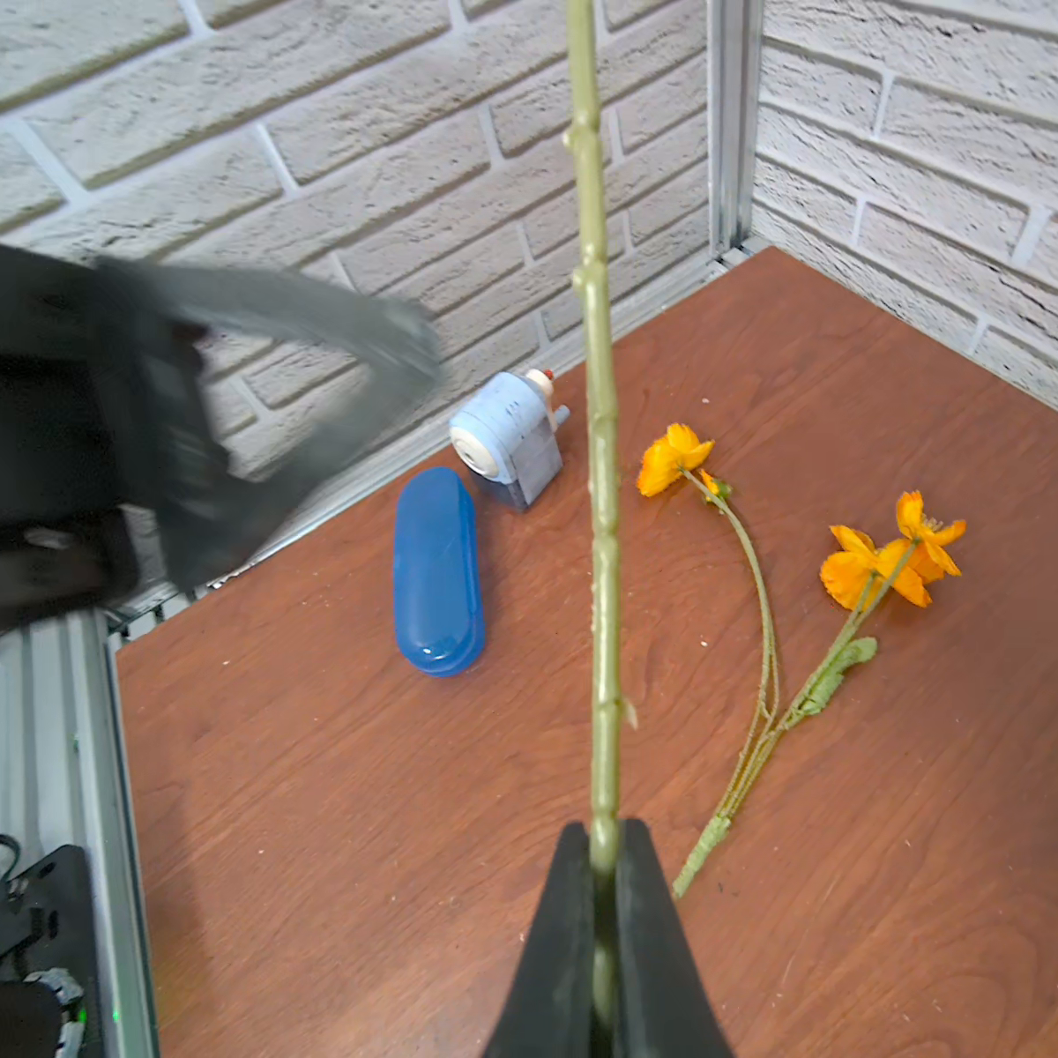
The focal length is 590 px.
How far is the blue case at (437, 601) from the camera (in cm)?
45.3
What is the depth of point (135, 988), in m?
0.343
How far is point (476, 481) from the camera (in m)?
0.497
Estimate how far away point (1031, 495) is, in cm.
42.5
